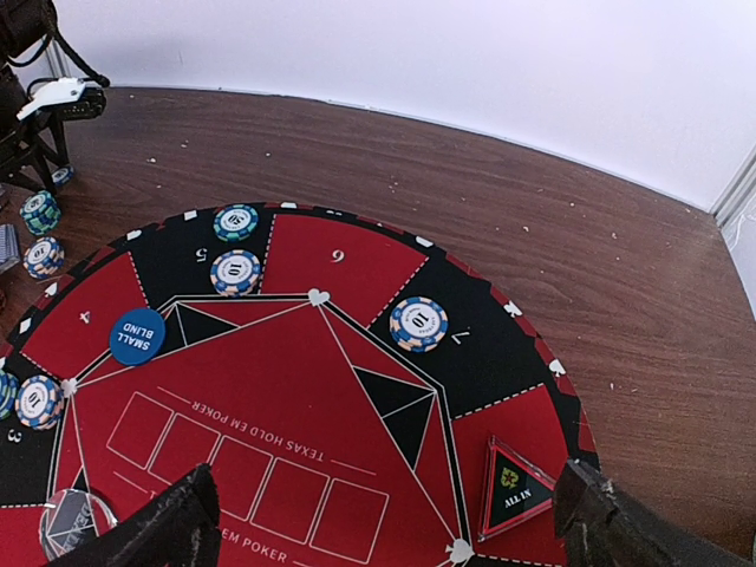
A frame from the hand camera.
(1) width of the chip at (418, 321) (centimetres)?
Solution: Something like 4.1 centimetres.
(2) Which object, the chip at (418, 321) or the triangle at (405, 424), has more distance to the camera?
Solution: Probably the chip.
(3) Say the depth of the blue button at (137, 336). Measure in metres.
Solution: Close to 0.257 metres.
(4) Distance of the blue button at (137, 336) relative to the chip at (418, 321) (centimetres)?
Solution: Close to 21.0 centimetres.
